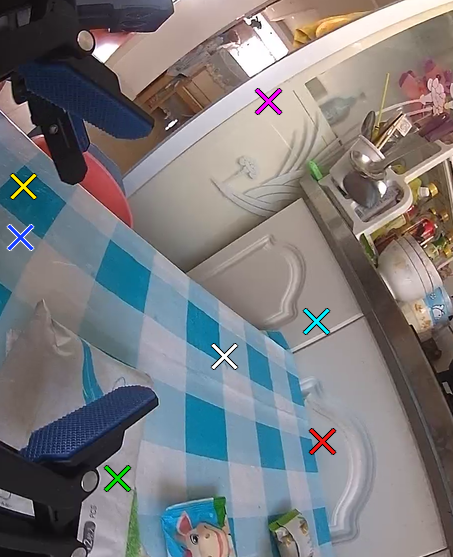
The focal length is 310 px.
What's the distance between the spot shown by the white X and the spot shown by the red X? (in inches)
8.8 in
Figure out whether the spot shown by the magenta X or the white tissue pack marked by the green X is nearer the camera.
The white tissue pack marked by the green X
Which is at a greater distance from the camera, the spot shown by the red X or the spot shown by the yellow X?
The spot shown by the red X
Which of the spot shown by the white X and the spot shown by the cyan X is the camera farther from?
The spot shown by the cyan X
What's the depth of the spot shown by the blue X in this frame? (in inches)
7.5 in
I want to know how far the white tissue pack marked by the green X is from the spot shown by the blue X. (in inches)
6.9 in
